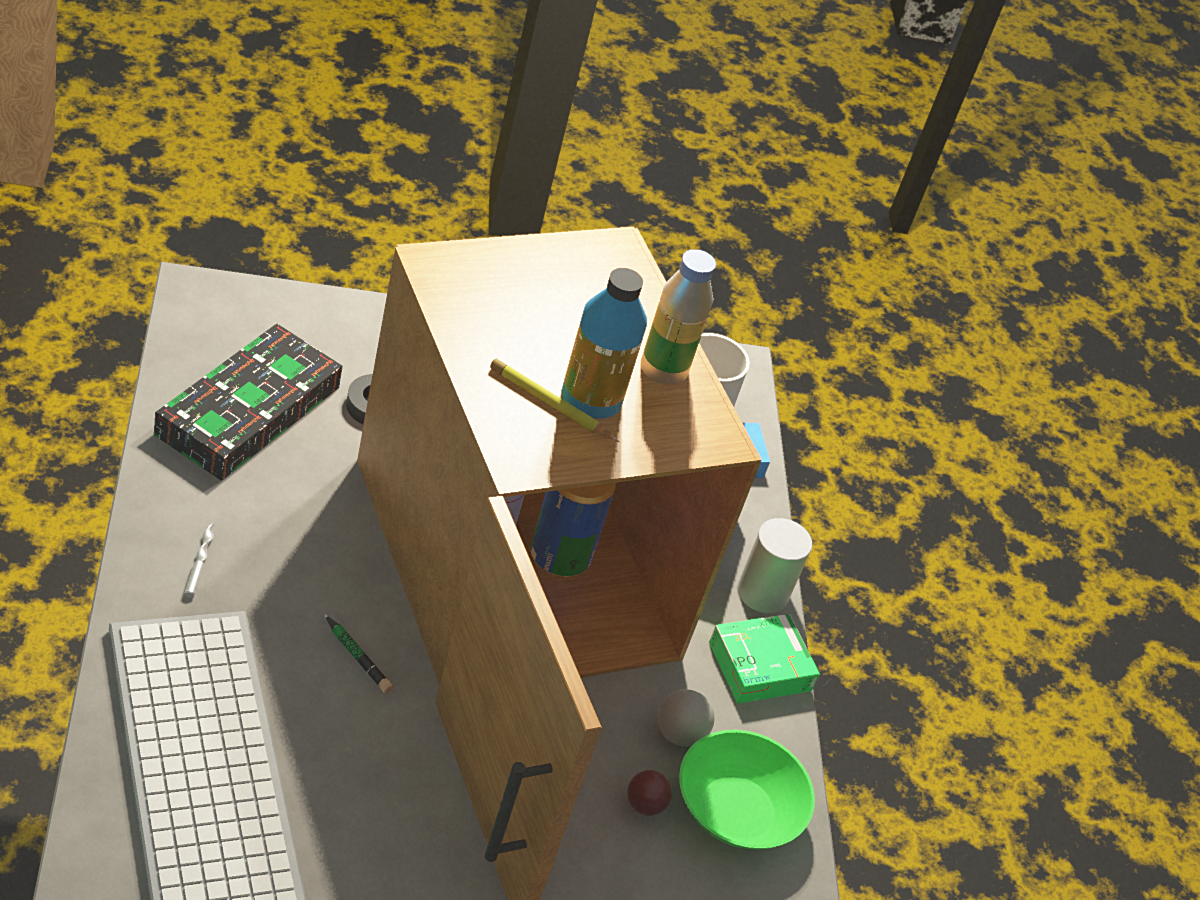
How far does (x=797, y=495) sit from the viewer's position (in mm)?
3354

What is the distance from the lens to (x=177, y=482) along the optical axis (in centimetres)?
200.5

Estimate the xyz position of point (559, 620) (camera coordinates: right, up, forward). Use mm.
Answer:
(-41, -173, 1979)

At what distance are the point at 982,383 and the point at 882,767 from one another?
0.957 metres

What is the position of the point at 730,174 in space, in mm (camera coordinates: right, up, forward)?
(264, 558, 3950)

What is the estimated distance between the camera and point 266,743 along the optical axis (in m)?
1.793

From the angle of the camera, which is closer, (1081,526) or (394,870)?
(394,870)

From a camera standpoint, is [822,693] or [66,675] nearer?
[66,675]

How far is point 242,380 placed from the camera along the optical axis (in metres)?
2.075

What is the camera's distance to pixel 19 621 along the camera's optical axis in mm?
2834

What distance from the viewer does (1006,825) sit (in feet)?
9.707

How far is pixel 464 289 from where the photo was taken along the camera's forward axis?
6.061 ft

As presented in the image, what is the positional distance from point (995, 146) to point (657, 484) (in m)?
2.481

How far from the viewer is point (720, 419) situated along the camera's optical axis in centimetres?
179.8

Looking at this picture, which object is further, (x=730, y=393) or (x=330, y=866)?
(x=730, y=393)

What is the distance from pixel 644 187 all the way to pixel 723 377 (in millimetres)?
1682

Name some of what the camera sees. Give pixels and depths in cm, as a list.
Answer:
- bottle [679,320]: 175.9 cm
- box [763,658]: 196.9 cm

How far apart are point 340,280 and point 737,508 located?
180.5 centimetres
